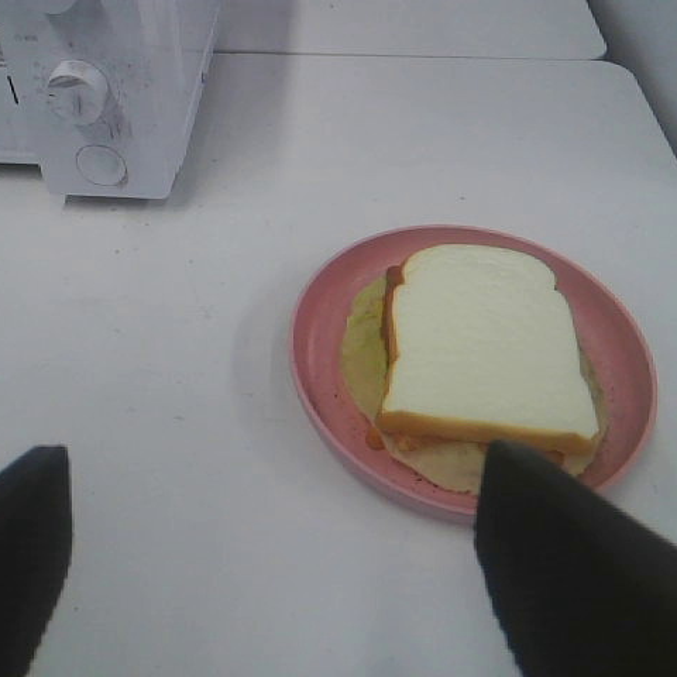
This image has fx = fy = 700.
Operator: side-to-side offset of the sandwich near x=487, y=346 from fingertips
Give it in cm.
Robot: right: 12.4
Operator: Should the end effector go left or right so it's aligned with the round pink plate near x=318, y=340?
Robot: right
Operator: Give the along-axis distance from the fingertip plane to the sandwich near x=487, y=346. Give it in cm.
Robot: 25.9
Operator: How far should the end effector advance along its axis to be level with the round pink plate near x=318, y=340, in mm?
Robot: 309
